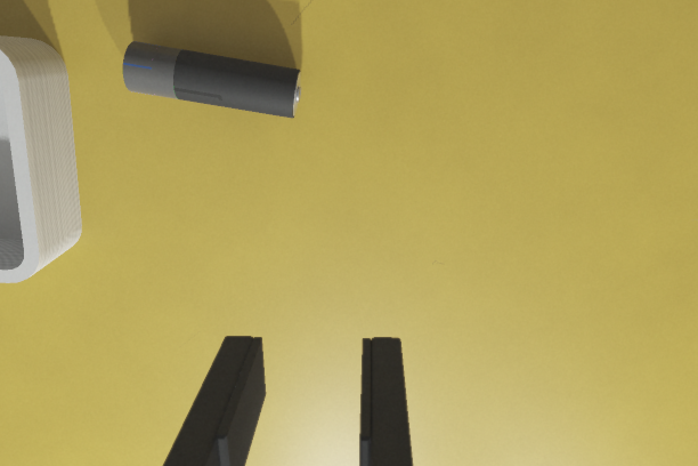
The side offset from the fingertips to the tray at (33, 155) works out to 123 millimeters left.
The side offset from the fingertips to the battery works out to 52 millimeters left.
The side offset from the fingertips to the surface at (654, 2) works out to 136 millimeters right.
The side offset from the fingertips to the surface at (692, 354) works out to 189 millimeters right.
